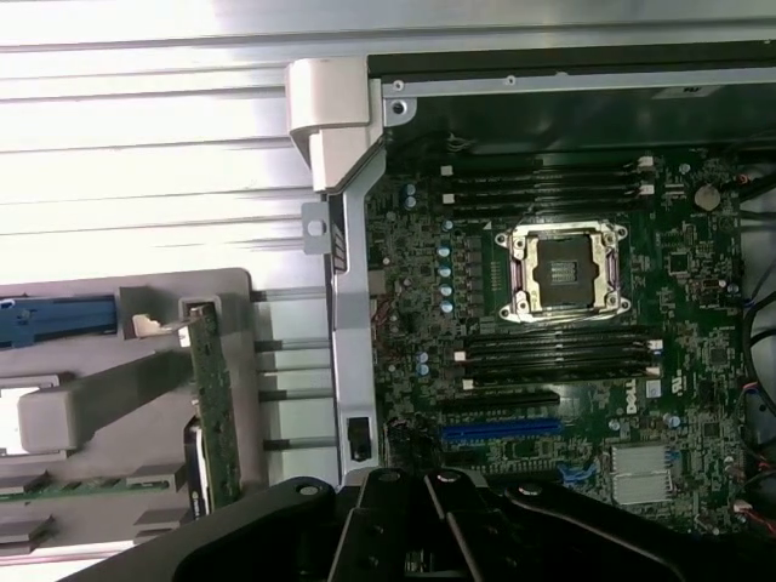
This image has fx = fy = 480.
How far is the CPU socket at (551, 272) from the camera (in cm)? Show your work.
Actual size ≈ 8.2 cm
Edges: (510, 275), (617, 269)
Apparent size = √((617 - 510)² + (275 - 269)²) = 107 px
Distance from the camera = focal length · actual size / apparent size = 480 · 8.2 / 107 = 36.8 cm
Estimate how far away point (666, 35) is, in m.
0.368
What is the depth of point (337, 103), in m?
0.205
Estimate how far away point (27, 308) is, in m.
0.245
